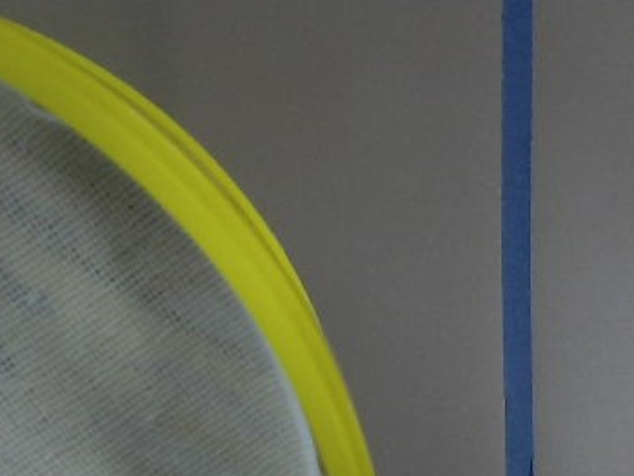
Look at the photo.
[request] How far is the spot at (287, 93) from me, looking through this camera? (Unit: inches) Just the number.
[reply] 10.8
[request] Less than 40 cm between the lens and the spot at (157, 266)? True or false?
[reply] true
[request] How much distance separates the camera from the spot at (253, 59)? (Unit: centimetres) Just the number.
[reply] 27.1
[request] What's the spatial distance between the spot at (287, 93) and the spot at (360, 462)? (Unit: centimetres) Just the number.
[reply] 15.6
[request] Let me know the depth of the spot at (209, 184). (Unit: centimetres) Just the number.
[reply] 14.8
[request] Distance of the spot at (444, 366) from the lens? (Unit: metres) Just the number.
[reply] 0.286
